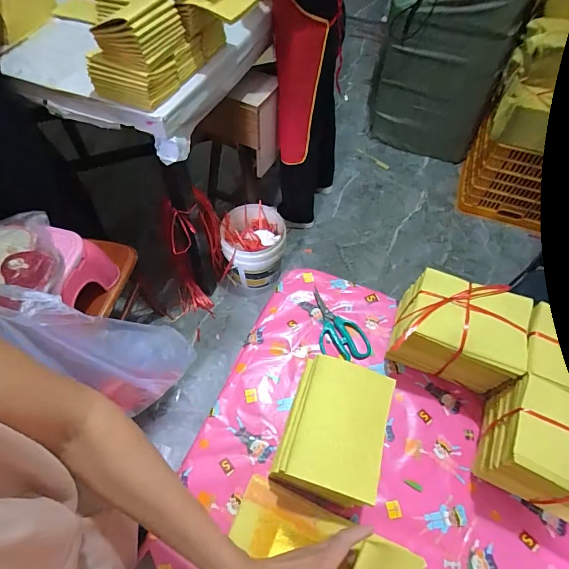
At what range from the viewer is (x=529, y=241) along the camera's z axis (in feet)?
5.651

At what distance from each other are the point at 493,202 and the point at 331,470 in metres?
1.582

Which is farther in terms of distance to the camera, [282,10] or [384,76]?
[384,76]

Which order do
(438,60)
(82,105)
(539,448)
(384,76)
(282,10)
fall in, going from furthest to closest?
(384,76) > (438,60) > (282,10) > (82,105) > (539,448)

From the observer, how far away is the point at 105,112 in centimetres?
89.1

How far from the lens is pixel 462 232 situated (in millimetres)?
1726

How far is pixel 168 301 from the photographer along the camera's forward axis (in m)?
1.539

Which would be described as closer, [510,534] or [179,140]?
[510,534]

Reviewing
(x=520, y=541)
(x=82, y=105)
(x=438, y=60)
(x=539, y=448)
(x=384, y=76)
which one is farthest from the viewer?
(x=384, y=76)

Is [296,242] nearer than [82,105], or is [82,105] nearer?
[82,105]

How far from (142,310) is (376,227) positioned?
1.079 meters

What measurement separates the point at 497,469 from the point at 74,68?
114.9 centimetres

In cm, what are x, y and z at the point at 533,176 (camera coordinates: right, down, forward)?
(99.0, -42.9, 148.8)

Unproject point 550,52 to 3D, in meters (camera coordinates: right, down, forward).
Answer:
(0.897, -0.784, 1.264)

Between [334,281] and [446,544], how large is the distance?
43.0cm

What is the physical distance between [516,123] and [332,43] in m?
0.758

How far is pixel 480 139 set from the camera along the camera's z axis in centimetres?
165.0

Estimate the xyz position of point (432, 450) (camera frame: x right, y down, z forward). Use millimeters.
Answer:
(222, 249, 561)

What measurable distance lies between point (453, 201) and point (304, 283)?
1335 millimetres

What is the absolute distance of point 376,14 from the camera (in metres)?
2.284

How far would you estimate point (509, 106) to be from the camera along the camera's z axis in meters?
1.385

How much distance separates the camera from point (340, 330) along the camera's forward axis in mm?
656

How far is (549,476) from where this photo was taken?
432 millimetres
